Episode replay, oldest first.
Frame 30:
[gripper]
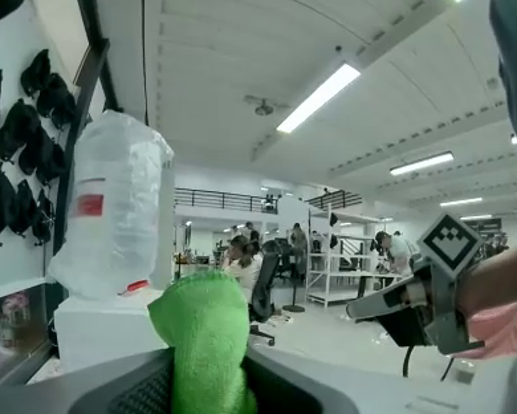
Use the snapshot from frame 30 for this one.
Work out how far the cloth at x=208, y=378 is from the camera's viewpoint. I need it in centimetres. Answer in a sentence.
The camera sees the cloth at x=208, y=378 at a depth of 7 cm.
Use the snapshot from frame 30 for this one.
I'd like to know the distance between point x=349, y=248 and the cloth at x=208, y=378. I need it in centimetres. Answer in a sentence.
The actual distance between point x=349, y=248 and the cloth at x=208, y=378 is close to 483 cm.
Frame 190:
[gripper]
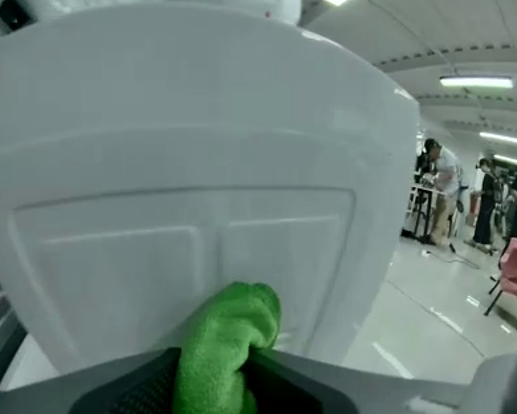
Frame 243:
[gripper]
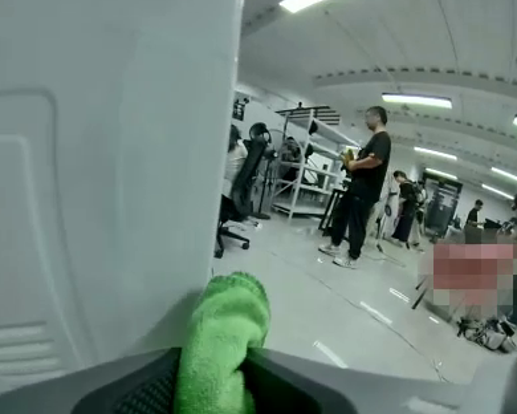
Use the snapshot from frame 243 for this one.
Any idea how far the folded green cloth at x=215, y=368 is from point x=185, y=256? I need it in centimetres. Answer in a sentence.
The vector from the folded green cloth at x=215, y=368 to point x=185, y=256 has a length of 5 cm.
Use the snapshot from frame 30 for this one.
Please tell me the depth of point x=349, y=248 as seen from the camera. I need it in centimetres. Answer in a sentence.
The range from the camera to point x=349, y=248 is 437 cm.
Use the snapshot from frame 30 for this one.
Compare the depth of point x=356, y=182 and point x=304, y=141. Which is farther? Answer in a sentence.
Between point x=356, y=182 and point x=304, y=141, the object deeper in the scene is point x=356, y=182.
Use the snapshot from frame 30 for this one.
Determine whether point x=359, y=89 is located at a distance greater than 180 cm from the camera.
Yes
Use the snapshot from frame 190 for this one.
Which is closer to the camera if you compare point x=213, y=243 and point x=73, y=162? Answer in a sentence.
Of point x=73, y=162 and point x=213, y=243, the one nearer the lens is point x=73, y=162.
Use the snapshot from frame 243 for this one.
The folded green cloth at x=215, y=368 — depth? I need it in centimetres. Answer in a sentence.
Measured from the camera, the folded green cloth at x=215, y=368 is 6 cm away.
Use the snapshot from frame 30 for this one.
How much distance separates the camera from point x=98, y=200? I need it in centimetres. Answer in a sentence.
Point x=98, y=200 lies at roughly 38 cm from the camera.
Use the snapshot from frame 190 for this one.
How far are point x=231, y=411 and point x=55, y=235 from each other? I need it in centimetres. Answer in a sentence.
The 3D distance between point x=231, y=411 and point x=55, y=235 comes to 10 cm.
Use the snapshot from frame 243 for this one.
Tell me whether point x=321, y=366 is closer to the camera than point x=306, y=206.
Yes
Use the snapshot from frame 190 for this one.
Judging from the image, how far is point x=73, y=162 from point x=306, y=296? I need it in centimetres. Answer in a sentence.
The distance of point x=73, y=162 from point x=306, y=296 is about 14 cm.
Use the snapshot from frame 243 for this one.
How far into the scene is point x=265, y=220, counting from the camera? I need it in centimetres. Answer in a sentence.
In camera coordinates, point x=265, y=220 has a depth of 321 cm.
